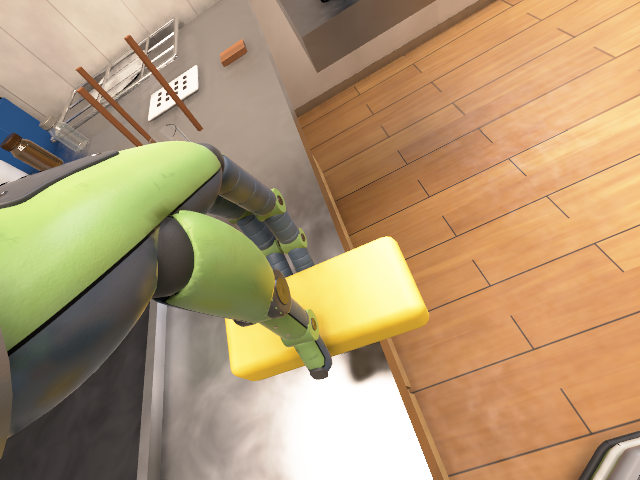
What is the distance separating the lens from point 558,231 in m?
1.09

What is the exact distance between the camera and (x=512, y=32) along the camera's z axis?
64.44 inches

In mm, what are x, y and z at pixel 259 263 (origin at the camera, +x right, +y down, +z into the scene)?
(-21, 8, 100)

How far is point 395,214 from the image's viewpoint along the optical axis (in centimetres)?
139.9

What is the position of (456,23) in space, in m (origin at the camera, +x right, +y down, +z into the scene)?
(0.865, -1.372, 1.855)

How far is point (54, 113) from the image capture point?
1138 millimetres

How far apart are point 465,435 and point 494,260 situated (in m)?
0.62

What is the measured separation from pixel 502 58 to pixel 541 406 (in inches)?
65.64

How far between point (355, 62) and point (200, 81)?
1454 millimetres

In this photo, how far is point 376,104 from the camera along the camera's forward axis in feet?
5.94

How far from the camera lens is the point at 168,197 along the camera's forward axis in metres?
0.08

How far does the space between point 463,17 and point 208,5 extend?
5.381ft

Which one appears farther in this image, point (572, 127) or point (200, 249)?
point (572, 127)

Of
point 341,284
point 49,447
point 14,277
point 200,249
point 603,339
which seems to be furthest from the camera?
point 603,339

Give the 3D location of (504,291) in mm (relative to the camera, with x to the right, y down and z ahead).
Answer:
(675, 188, 1071)

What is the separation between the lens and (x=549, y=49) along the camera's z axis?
4.870 ft

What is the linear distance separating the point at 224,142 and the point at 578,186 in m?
1.32

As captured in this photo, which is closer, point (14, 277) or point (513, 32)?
point (14, 277)

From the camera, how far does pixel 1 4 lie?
2.882 ft

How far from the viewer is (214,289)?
0.277 feet

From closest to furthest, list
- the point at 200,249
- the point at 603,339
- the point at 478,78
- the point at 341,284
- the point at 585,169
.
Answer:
the point at 200,249
the point at 341,284
the point at 603,339
the point at 585,169
the point at 478,78

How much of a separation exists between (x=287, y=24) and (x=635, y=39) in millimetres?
1659
